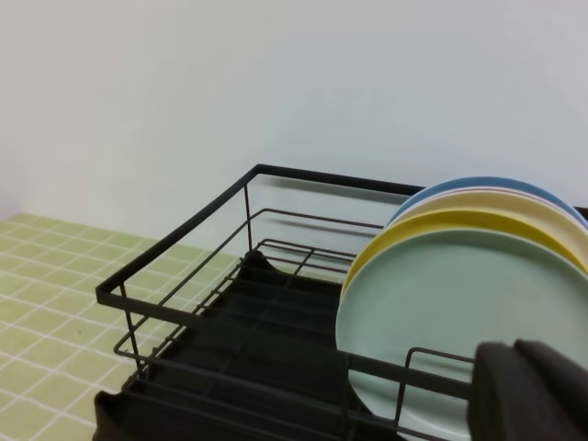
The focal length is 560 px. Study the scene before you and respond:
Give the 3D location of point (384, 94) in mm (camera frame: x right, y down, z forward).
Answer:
(97, -138, 544)

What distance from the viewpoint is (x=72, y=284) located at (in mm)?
645

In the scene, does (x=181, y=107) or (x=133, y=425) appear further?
(x=181, y=107)

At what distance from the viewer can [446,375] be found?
40.4cm

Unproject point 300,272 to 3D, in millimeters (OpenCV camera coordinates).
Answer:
(20, 41, 646)

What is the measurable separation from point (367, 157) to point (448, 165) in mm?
82

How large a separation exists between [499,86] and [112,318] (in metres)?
0.44

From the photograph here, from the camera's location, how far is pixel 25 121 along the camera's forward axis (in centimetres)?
73.1

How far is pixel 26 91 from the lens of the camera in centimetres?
70.6

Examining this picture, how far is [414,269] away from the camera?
387 mm

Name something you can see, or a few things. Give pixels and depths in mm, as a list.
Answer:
- plate [442, 322]: 394 mm

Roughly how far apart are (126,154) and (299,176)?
235 mm

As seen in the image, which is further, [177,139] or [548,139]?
[177,139]

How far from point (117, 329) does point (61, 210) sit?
0.29 meters

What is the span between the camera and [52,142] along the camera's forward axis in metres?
0.73

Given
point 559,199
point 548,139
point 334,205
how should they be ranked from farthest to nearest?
point 334,205 > point 548,139 > point 559,199

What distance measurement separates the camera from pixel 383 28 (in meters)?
0.52

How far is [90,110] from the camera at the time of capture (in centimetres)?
68.5
